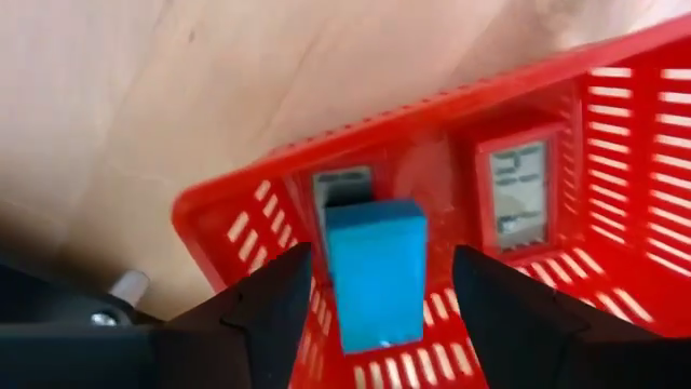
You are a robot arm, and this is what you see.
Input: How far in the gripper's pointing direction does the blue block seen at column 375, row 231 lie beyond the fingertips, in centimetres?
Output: Something like 1.6 cm.
